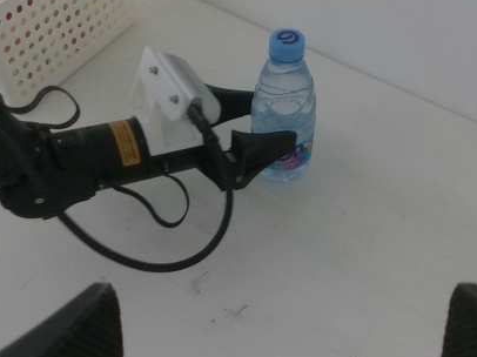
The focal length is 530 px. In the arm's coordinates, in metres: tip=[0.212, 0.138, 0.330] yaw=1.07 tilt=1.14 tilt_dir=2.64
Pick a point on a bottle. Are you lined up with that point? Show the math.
Bottle: at (283, 105)
Going straight down, the gripper lands: below the image
Error right in the image ≈ 0.021 m
Error up in the image ≈ 0.331 m
Image right, in the arm's axes = (cos(yaw), sin(yaw)) = (cos(1.07), sin(1.07)) = (0.480, 0.877)
Image up, in the arm's axes = (-sin(yaw), cos(yaw)) = (-0.877, 0.480)
Move = error right · image right + error up · image up = 0.021 · (0.480, 0.877) + 0.331 · (-0.877, 0.480) = (-0.280, 0.177) m
New position = tip + move = (0.212, 0.138) + (-0.280, 0.177) = (-0.068, 0.315) m
Distance to move = √((-0.280)² + 0.177²) = 0.331 m
Lined up (within 0.02 m)? 0.331 ≥ 0.02, so no
